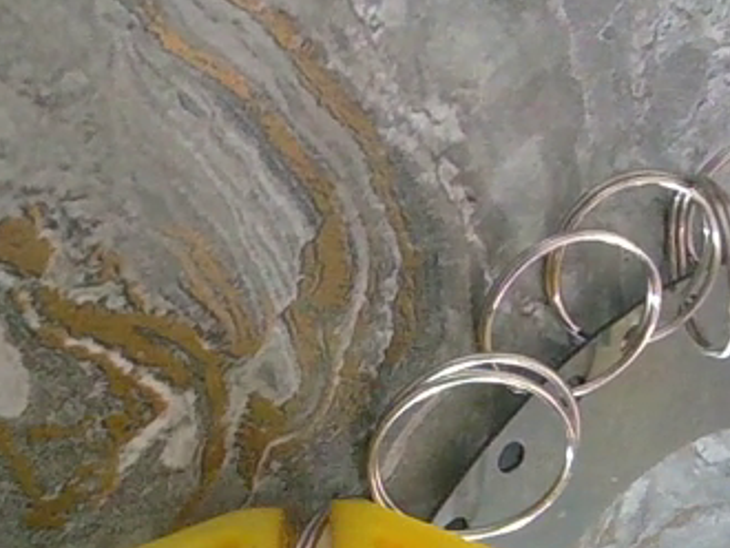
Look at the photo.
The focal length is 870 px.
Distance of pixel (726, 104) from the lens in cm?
12.2 centimeters
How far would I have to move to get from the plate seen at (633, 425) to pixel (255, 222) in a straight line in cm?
6.9 centimeters
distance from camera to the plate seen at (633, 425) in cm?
12.5 centimeters
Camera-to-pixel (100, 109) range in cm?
7.0 centimeters
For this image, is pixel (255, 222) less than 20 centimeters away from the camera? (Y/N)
Y
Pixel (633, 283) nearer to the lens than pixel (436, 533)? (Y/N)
N
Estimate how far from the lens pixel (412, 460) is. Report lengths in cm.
10.3 centimeters
